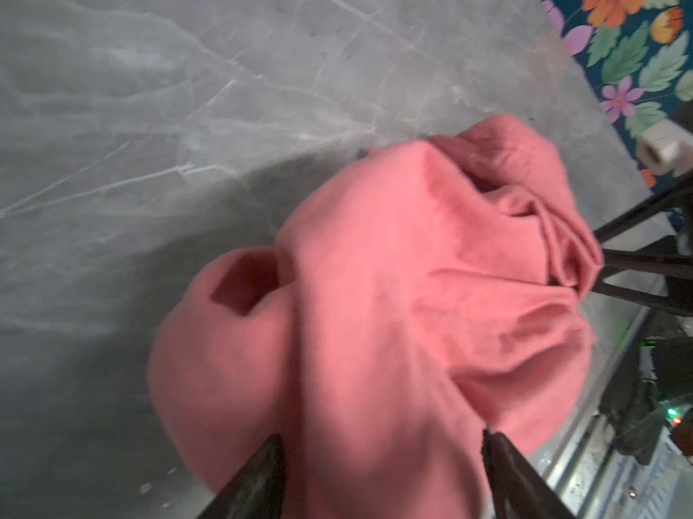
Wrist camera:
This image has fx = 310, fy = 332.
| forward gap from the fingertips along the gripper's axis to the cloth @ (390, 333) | 3.1 centimetres. |
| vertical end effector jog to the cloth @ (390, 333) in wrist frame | Up by 1.9 centimetres. |
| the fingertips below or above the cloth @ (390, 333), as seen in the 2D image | Below. |
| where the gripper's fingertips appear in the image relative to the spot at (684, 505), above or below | Above. |
